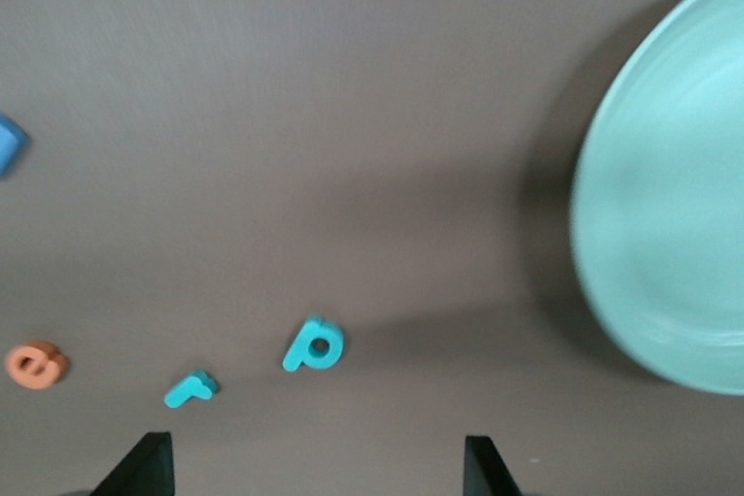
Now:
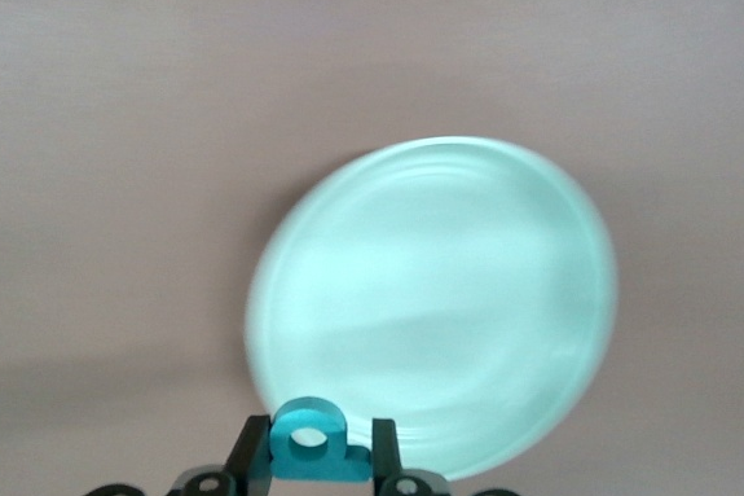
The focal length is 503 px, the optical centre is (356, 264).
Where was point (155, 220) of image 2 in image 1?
[443, 104]
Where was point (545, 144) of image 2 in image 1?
out of view
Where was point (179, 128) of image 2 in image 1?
out of view
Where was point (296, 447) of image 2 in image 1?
moved
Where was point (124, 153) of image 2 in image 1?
[412, 29]
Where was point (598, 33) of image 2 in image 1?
out of view
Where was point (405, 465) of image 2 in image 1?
[730, 374]
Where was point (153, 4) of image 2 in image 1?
out of view
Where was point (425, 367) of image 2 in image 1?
out of view
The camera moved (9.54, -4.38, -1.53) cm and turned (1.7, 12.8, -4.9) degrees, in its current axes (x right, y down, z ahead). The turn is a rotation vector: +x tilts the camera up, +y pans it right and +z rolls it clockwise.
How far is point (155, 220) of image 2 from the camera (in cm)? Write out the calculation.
Same point in image 1: (443, 104)
Lens distortion: small
Without the rotation = (443, 104) rotated by (-1.7, -12.8, 4.9) degrees = (342, 126)
Parallax in x = 342 − 155 = 187 px
Pixels from centre = 342 − 356 = -14 px
Depth = (focal length × move right − pixels from centre × move ahead) ÷ parallax = (503 × 9.54 − (-14) × (-1.53)) ÷ 187 = (4798.62 − 21.42) ÷ 187 = 4777.2 ÷ 187 = 25.5 cm
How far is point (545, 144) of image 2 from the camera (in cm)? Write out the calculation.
Same point in image 1: out of view, so can't triangulate
Depth ≈ 27.9 cm
